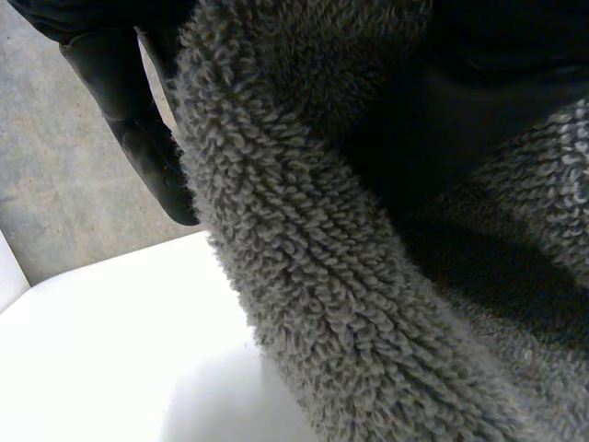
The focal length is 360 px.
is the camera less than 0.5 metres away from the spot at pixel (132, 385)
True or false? true
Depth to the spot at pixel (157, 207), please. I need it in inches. Close to 23.7 inches.
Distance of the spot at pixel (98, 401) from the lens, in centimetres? Maybe 23.7 centimetres.
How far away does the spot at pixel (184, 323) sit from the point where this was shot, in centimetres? It's about 31.7 centimetres away.
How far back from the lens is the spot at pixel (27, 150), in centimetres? 54.0 centimetres from the camera.
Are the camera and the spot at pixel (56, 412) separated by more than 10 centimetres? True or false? true
